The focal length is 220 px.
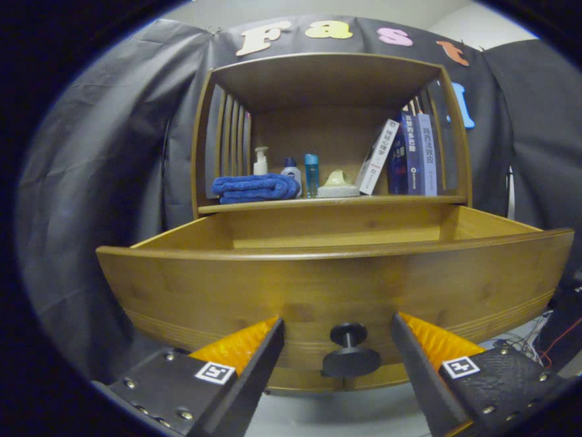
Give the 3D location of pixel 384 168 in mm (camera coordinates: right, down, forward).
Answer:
(308, -201, 672)

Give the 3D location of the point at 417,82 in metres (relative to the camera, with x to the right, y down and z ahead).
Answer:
(0.318, -0.455, 0.413)

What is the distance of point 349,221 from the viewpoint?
18.06 inches

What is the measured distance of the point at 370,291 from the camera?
0.426ft

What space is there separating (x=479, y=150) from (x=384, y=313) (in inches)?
41.00

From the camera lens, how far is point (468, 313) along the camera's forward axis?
12.0cm

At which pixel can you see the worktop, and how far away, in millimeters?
[332,202], 372 millimeters

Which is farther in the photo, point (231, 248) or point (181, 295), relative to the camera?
point (231, 248)

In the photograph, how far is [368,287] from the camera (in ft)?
0.42

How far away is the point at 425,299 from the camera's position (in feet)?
0.41

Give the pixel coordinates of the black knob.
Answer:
(350, 353)

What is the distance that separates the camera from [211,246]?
0.40m

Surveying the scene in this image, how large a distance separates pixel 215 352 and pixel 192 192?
37.2 centimetres

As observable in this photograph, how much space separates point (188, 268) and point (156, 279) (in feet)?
0.16

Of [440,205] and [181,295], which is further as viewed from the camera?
[440,205]

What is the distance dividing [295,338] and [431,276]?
0.12 m

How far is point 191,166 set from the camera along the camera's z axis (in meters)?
0.39

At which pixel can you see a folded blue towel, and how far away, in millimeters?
(254, 188), 441 millimeters

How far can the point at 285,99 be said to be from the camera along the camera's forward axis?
615 millimetres

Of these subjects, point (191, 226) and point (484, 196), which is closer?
point (191, 226)

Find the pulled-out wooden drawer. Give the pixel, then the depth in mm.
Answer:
[332,278], 133 mm
